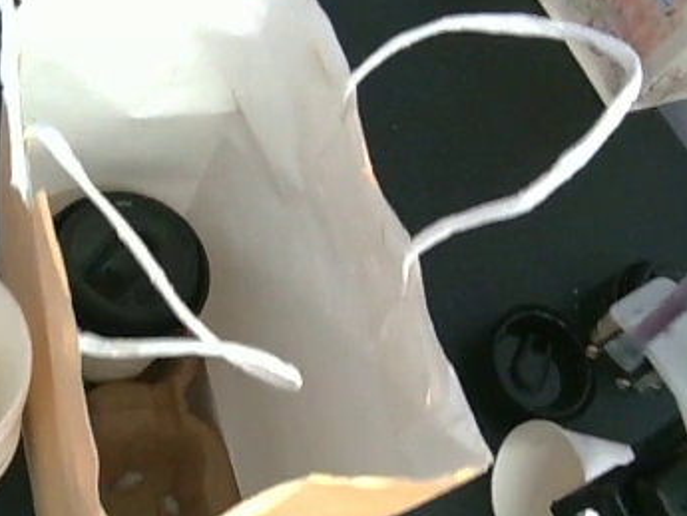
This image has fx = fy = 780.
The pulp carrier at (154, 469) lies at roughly 44.0 cm from the camera.
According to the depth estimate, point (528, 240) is 65.4 cm from the camera.
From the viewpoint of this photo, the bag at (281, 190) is 37.2 cm away.
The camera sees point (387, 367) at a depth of 28.9 cm.
